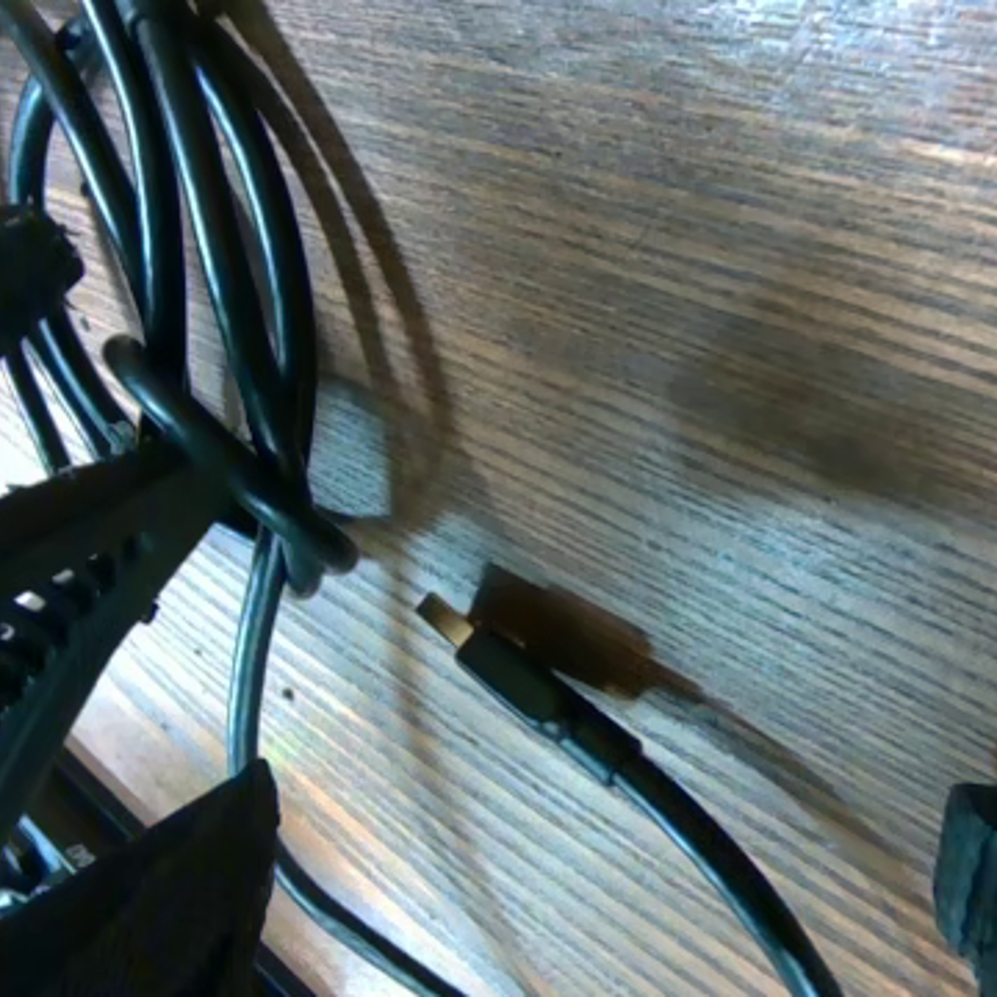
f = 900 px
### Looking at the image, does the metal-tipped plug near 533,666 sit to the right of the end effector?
No.

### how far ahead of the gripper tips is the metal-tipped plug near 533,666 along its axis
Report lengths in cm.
4

